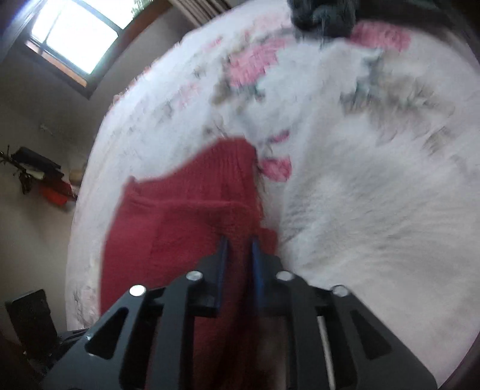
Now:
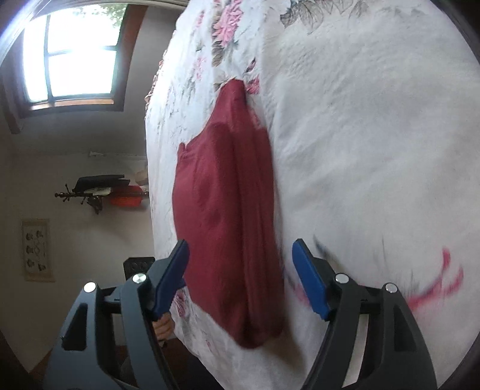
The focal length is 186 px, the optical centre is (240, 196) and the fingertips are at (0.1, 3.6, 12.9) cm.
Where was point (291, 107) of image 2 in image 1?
[332, 235]
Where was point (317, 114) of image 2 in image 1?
[361, 255]
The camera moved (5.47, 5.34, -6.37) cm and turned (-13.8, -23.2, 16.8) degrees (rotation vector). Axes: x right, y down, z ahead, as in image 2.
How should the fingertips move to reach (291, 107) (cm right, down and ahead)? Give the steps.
In image 1: (332, 235)
Lens distortion: significant, but it mostly cancels in the depth
With the camera's turn undone = (332, 235) rotated by (13.8, 23.2, -16.8) degrees = (460, 143)
Parallax in x = 460 - 291 = 169 px
Pixels from centre = 460 - 240 = 220 px
Depth = (focal length * move right - pixels from centre * move ahead) / parallax = (186 * 5.47 - 220 * (-6.37)) / 169 = (1017.42 - (-1401.4)) / 169 = 2418.82 / 169 = 14.3 cm
Right of the camera ≈ 4.4 cm
Down from the camera ≈ -7.7 cm
Offset = (right, down, depth) - fingertips = (4.4, -7.7, 14.3) - (0.1, 3.6, 12.9) = (4.3, -11.3, 1.4) cm
Between the fingers? no
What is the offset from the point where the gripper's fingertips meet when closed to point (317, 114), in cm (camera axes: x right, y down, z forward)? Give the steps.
In image 1: (361, 255)
Lens distortion: too large to triangulate
Estimated depth ≈ 11.9 cm
Right of the camera ≈ 5.7 cm
Down from the camera ≈ -6.1 cm
Offset = (right, down, depth) - fingertips = (5.7, -6.1, 11.9) - (0.1, 3.6, 12.9) = (5.6, -9.7, -1.0) cm
Between the fingers? no
